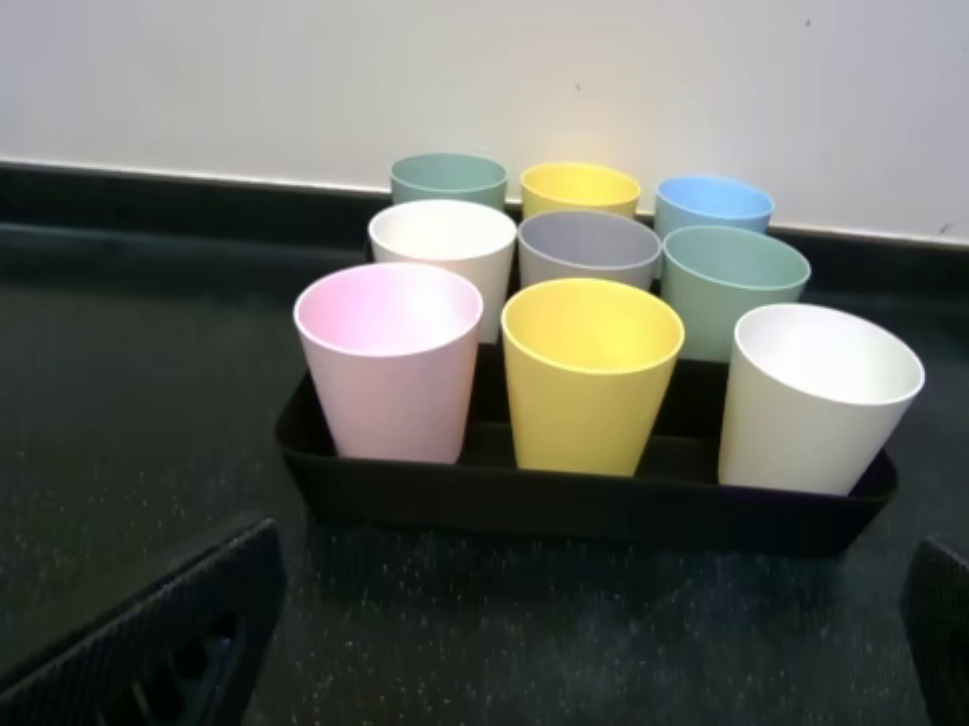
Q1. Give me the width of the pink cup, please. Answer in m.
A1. ~0.065 meters.

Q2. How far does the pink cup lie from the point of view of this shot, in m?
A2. ~0.240 meters.

